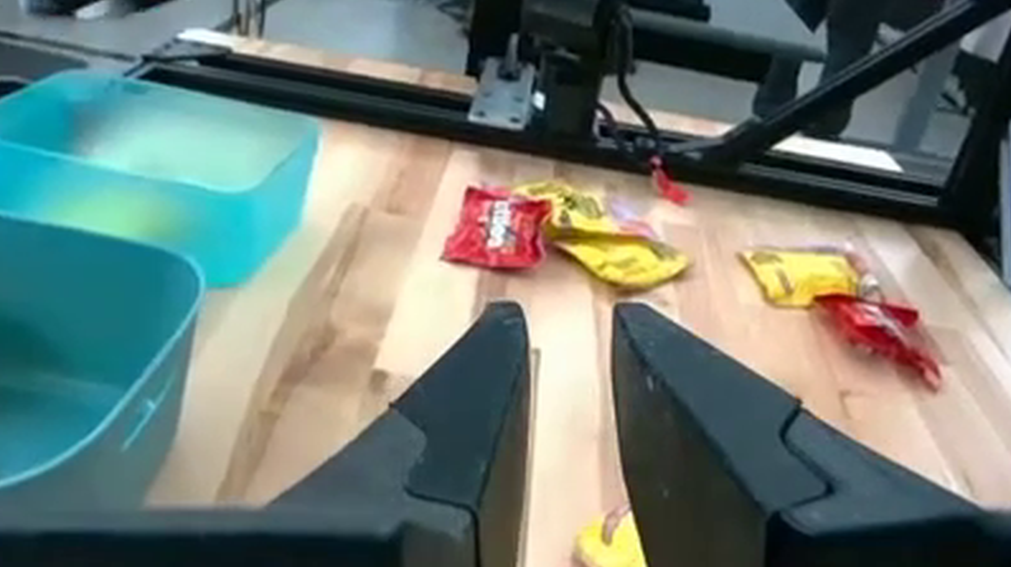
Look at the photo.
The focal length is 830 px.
If a sheet were pulled sideways across the picture so it covered the red candy packet at x=494, y=240 before the yellow packet at x=814, y=273, which side would it come from, right or left?
left
If you stuck a marker halfway between the red candy packet at x=494, y=240 and the yellow packet at x=814, y=273, which side of the marker would the red candy packet at x=494, y=240 be on, left or right?
left
